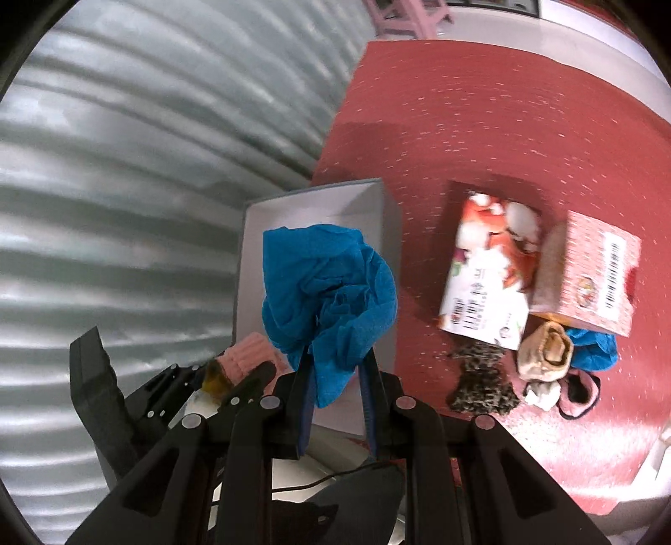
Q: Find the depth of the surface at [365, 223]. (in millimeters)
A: 360 millimeters
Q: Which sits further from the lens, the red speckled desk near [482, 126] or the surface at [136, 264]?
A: The surface at [136, 264]
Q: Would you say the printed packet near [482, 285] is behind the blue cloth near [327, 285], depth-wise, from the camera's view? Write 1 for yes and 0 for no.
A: 1
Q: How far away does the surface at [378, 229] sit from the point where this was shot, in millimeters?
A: 251 millimeters
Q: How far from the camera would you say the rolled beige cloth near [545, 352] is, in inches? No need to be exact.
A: 8 inches
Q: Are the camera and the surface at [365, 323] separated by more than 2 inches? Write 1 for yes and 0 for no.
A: 1
